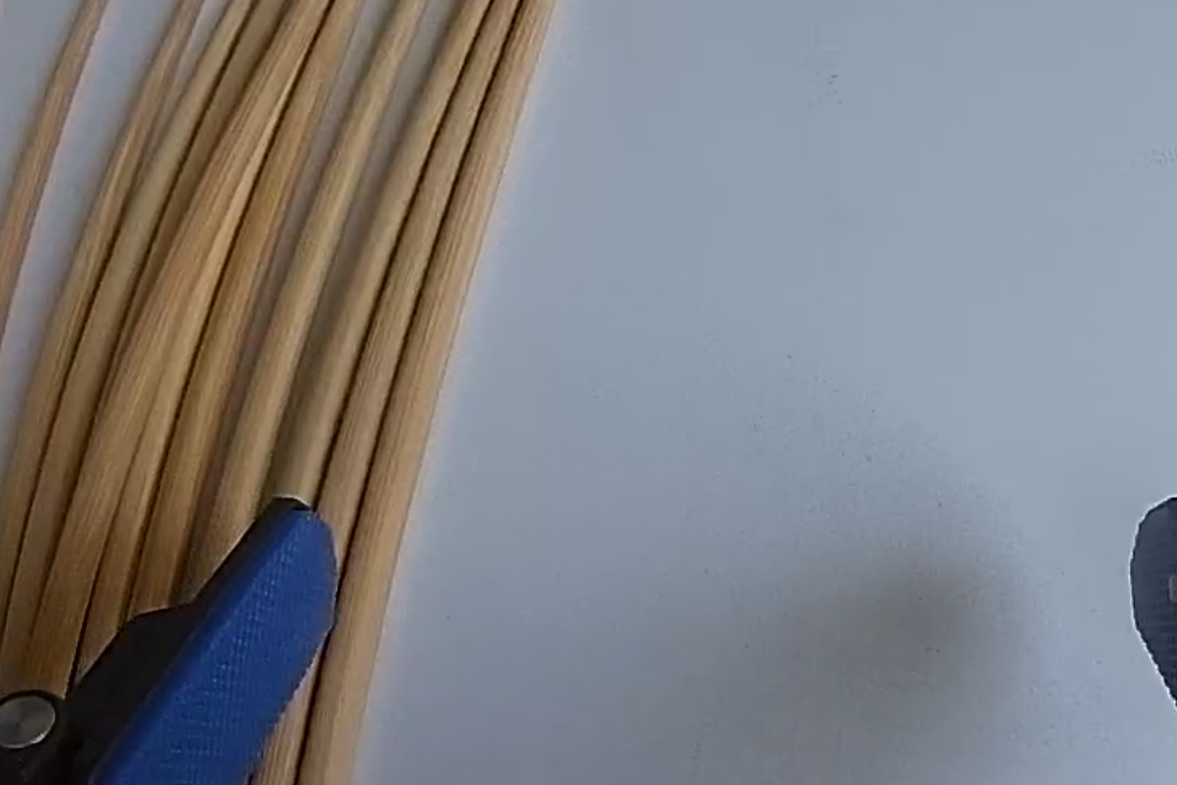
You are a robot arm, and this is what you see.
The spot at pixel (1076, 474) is 0.0 cm above the work surface.
